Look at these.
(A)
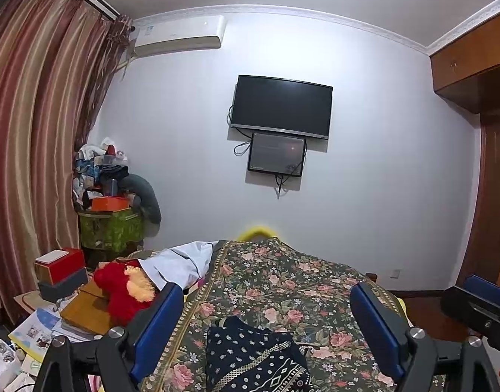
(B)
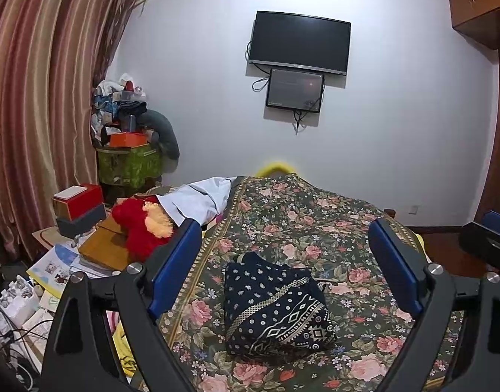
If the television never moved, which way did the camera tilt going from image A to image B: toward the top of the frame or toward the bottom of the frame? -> toward the bottom of the frame
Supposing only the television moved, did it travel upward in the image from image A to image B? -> yes
